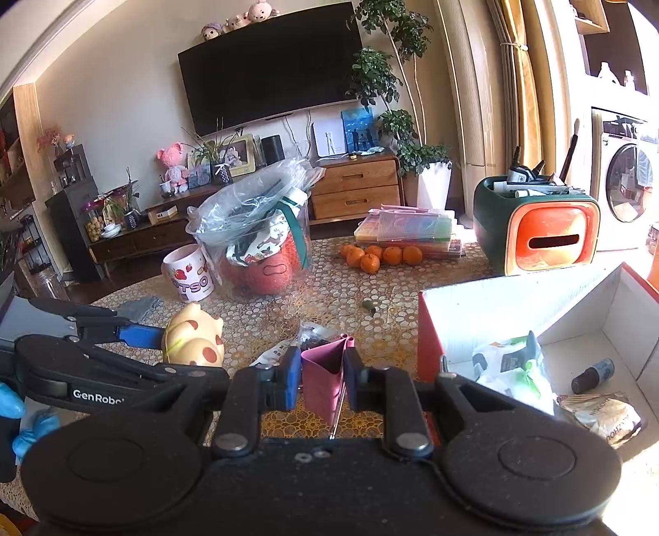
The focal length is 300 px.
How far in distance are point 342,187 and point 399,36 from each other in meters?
0.969

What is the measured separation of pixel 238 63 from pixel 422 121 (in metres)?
1.201

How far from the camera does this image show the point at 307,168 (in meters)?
0.523

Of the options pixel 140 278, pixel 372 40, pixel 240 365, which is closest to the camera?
pixel 240 365

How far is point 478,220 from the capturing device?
45.1cm

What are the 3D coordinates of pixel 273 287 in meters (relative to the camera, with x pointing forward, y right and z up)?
(0.514, -0.083, -0.011)

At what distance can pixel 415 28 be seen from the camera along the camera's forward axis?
1168 mm

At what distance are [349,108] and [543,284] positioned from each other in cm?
182.7

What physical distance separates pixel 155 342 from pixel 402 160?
160.7 centimetres

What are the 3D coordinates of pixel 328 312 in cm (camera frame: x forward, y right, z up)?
(46.1, 0.9, -4.6)

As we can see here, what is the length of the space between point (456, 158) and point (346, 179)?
69.3cm

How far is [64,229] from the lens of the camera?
2.004 metres

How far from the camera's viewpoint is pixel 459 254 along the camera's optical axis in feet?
1.672

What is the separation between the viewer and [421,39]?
122.0cm

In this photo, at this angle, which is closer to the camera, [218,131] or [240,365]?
[240,365]

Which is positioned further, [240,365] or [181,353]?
[240,365]

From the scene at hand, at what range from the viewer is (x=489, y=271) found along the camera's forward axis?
46.5cm

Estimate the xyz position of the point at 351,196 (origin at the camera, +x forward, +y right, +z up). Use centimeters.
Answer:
(167.1, 15.9, 47.1)

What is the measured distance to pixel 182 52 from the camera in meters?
1.501

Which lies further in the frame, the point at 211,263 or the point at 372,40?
the point at 372,40

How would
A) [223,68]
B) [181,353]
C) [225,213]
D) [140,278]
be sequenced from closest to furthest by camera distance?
[181,353] → [225,213] → [223,68] → [140,278]

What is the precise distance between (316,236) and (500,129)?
1.212 metres

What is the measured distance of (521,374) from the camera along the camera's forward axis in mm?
194
